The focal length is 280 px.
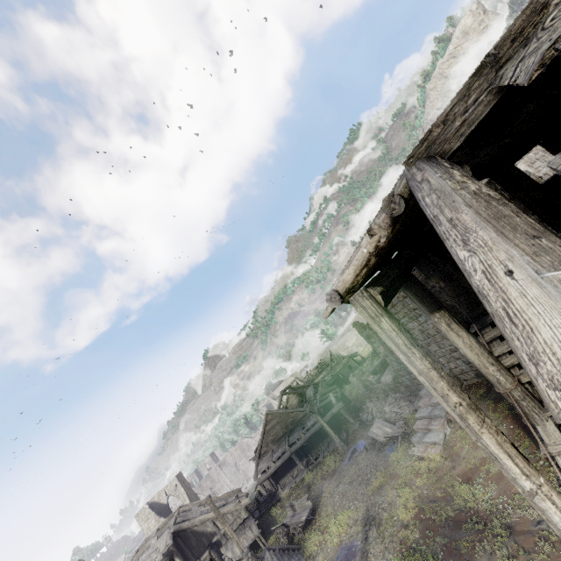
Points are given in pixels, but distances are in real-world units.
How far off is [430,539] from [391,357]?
11.7m

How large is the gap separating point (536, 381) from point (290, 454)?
103ft

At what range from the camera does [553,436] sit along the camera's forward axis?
5465mm

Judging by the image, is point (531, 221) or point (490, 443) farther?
point (490, 443)

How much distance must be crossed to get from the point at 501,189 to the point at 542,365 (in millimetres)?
2842

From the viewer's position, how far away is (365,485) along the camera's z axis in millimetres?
18094

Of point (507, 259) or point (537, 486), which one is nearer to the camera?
point (507, 259)

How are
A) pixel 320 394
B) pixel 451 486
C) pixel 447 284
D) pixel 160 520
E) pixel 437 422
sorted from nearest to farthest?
pixel 447 284 < pixel 451 486 < pixel 437 422 < pixel 320 394 < pixel 160 520

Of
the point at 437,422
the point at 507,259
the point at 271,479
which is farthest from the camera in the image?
the point at 271,479

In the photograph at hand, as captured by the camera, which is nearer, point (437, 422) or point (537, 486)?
point (537, 486)

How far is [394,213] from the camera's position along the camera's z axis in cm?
393

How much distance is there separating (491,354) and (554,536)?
25.0 ft

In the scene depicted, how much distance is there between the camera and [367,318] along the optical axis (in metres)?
4.84

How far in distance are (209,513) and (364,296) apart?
2837 cm

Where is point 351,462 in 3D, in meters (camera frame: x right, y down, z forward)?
(5.58, 14.39, 22.19)

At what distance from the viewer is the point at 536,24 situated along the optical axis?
2715 millimetres

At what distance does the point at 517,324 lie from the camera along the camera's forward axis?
4.81ft

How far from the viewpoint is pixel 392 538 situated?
1288cm

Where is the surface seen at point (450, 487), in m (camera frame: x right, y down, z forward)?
(8.12, 9.88, 13.37)

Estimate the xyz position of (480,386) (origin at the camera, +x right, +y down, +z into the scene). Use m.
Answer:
(11.79, 6.22, 16.52)

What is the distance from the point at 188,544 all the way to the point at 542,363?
102 feet

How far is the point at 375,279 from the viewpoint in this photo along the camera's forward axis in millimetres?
5480

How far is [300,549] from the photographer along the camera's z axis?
1766 centimetres
